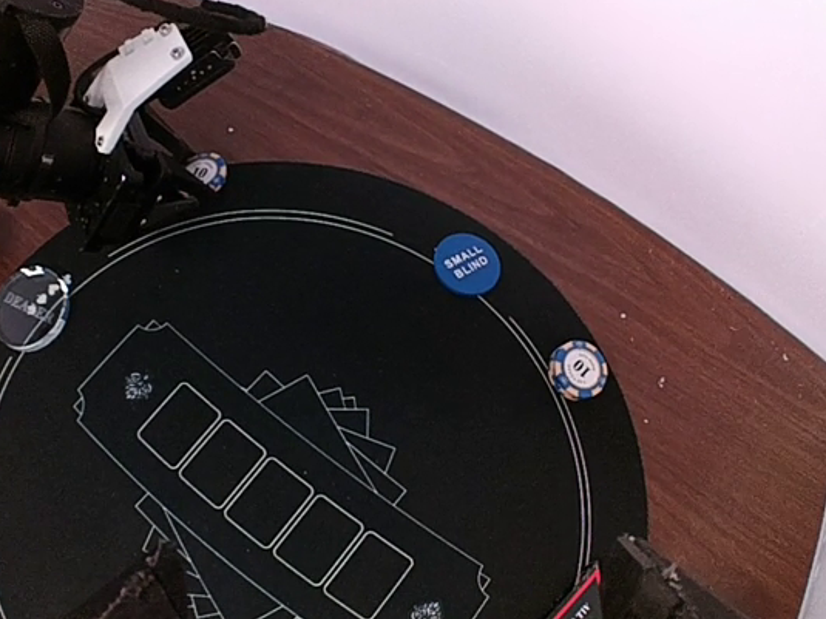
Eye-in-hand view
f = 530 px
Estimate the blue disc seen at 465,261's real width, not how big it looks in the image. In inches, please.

1.9 in

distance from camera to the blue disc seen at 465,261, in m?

0.365 m

